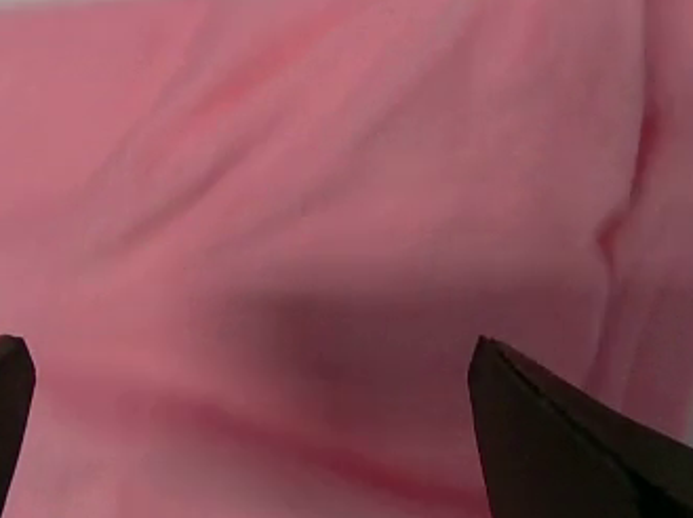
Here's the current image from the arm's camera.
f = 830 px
Q: Could you work out how far sideways the hand has to go to line up with the pink cloth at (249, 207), in millimeters?
A: Left 3 mm.
Q: would 40 mm of forward travel leave the gripper short of the pink cloth
Reply YES or NO.
A: YES.
